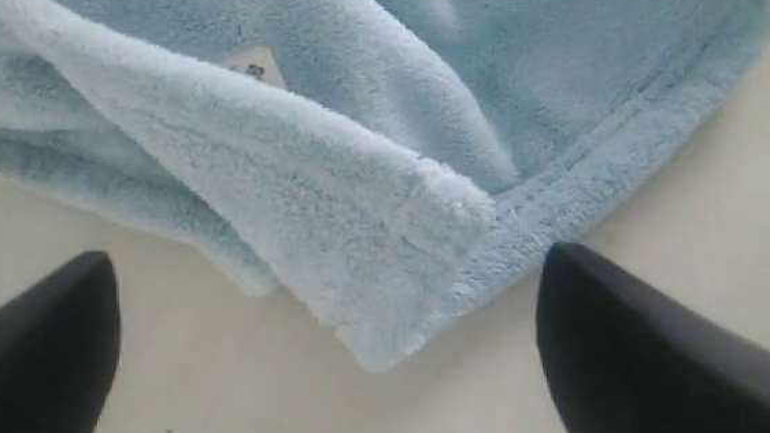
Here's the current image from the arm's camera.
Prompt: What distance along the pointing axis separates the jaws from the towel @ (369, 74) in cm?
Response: ~11.6cm

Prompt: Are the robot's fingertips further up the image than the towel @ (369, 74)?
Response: no

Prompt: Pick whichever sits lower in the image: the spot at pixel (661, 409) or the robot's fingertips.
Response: the spot at pixel (661, 409)

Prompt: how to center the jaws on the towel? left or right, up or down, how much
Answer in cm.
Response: right: 1.2cm; up: 1.6cm

